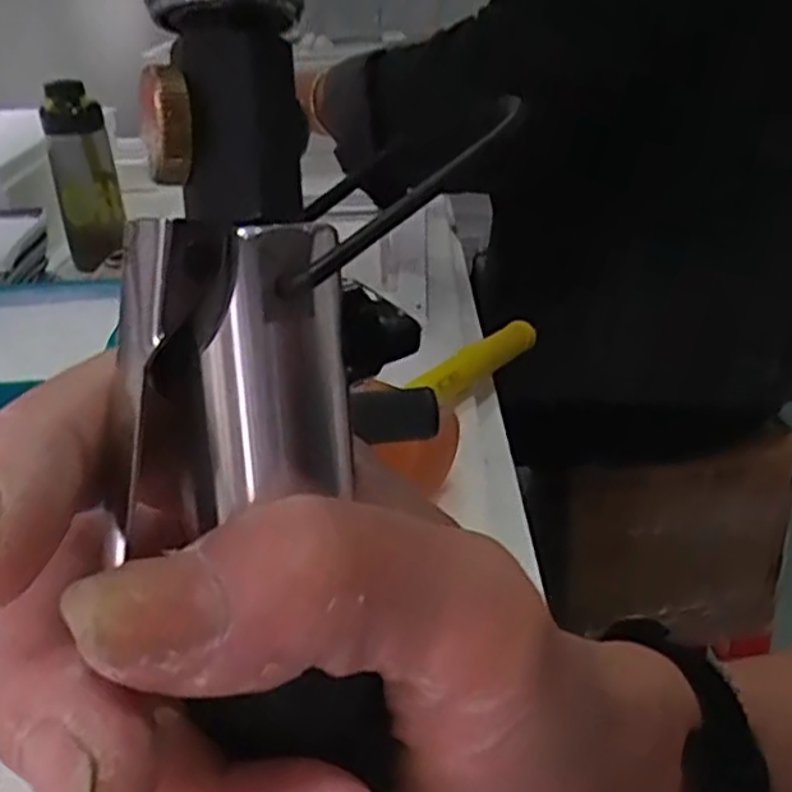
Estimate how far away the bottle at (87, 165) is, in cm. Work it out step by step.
Endpoints: (59, 79), (97, 269)
Physical span ≈ 23.6 cm
Span in pixels = √((97 - 59)² + (269 - 79)²) = 194 px
Focal length ≈ 810 px
Depth = focal length × physical span / span in pixels = 810 × 23.6 / 194 = 98.5 cm
